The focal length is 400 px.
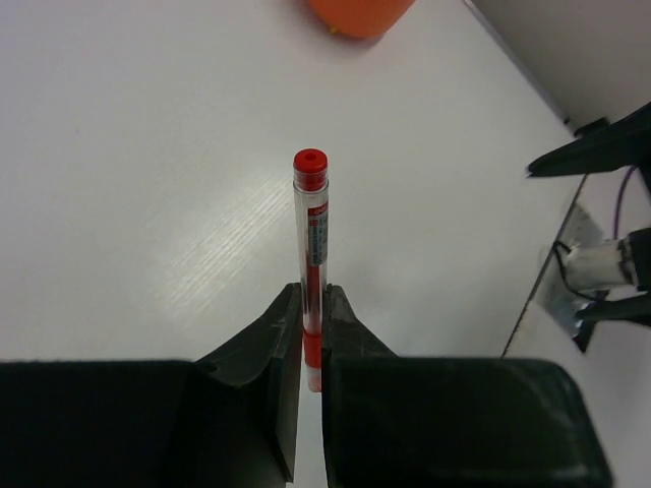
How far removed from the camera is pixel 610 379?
58.3 centimetres

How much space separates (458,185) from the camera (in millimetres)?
531

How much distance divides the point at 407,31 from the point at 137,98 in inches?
14.86

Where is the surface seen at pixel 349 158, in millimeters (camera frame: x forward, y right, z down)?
(465, 25, -107)

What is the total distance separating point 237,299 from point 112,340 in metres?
0.110

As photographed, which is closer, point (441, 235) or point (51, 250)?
point (51, 250)

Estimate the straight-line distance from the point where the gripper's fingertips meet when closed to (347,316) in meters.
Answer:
0.041

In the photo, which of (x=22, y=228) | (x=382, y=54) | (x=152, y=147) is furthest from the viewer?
(x=382, y=54)

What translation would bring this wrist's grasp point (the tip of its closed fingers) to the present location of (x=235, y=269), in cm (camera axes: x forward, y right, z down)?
(23.3, -8.3, 0.3)

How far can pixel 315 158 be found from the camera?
0.096 meters

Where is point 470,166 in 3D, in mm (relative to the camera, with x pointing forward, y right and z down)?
(549, 197, -115)

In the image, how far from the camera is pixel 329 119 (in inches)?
18.27

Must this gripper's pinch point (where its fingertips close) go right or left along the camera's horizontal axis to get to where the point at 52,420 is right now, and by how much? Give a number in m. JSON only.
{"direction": "left", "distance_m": 0.017}

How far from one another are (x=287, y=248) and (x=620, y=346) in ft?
1.820

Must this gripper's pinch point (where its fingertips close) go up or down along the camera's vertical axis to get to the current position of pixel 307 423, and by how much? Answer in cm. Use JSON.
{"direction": "down", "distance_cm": 15.2}

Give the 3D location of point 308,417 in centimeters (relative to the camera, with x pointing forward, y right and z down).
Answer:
(38.4, -1.9, 16.3)

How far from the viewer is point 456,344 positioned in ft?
1.564

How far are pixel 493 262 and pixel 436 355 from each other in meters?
0.158

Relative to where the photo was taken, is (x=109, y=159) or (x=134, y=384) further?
(x=109, y=159)

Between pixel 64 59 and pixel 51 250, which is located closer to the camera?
pixel 51 250

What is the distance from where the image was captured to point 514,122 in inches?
24.06

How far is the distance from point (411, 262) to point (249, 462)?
42.4 centimetres

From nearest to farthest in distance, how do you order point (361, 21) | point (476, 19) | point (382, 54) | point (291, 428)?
1. point (291, 428)
2. point (361, 21)
3. point (382, 54)
4. point (476, 19)

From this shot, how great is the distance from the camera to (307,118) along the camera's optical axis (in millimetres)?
452

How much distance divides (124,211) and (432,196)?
1.160ft

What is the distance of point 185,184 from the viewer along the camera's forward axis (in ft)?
1.244

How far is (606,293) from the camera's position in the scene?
0.568 m
